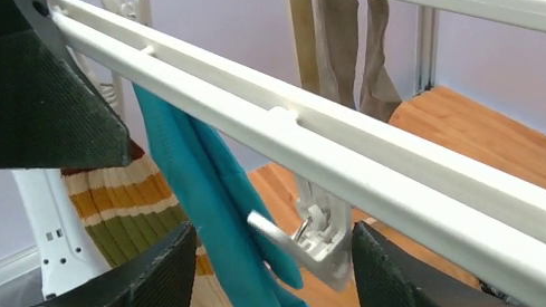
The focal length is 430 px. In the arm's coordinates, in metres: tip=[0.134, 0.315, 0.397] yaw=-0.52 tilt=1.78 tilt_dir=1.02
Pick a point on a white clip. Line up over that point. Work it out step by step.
White clip: pixel (321, 246)
Spot straight below the gripper: (274, 239)
Gap right in the image ≈ 0.016 m
Gap up in the image ≈ -0.004 m
Image right, in the arm's axes = (cos(yaw), sin(yaw)) = (cos(-0.52), sin(-0.52)) = (0.868, -0.497)
Image up, in the arm's axes = (-sin(yaw), cos(yaw)) = (0.497, 0.868)
Move = gap right × image right + gap up × image up = 0.016 × (0.868, -0.497) + (-0.004) × (0.497, 0.868) = (0.012, -0.011) m
Goal = tip + move = (0.134, 0.315) + (0.012, -0.011) = (0.146, 0.304) m
Length of the move = √(0.012² + (-0.011)²) = 0.016 m
Lined up before moving (within 0.02 m)? 0.016 < 0.02, so yes
